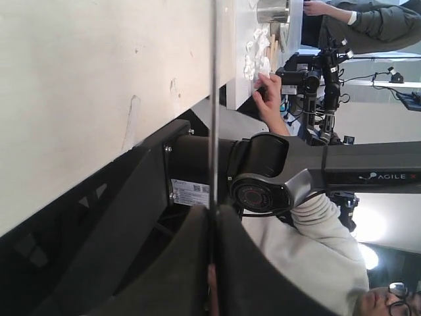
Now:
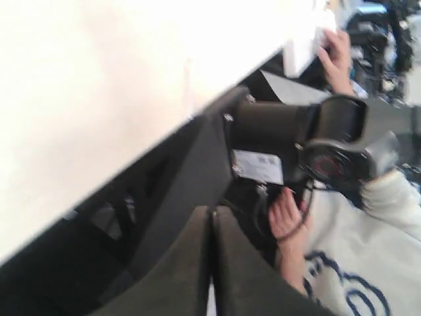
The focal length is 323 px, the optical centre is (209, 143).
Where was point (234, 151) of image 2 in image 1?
[171, 180]
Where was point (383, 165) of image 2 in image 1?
[299, 196]
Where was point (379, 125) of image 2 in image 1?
[297, 162]
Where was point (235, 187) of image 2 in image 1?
[169, 213]
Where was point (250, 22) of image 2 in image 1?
[194, 59]
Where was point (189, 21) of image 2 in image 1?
[133, 57]
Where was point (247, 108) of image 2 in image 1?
[185, 141]
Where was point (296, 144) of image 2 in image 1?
[227, 176]
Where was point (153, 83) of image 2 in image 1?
[93, 113]
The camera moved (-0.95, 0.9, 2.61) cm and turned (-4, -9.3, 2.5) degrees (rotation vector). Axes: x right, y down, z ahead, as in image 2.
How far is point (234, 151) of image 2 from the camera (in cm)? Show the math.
In image 1: (171, 180)
Lens distortion: small
Without the rotation = (171, 180) rotated by (4, 9.3, -2.5) degrees = (225, 158)
Disparity in x = 225 - 234 = -9 px, too small to triangulate
Depth by eye ≈ 41.3 cm
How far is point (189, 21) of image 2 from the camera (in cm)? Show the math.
In image 1: (133, 57)
Lens distortion: small
Without the rotation = (133, 57) rotated by (4, 9.3, -2.5) degrees = (182, 37)
Disparity in y = 37 - 21 = 16 px
Pixels from centre = 37 - 143 = -106 px
Depth = (focal length × move down - pixels from centre × move ahead) / disparity = (323 × 0.9 - (-106) × 2.61) / 16 = (290.7 - (-276.66)) / 16 = 567.36 / 16 = 35.5 cm
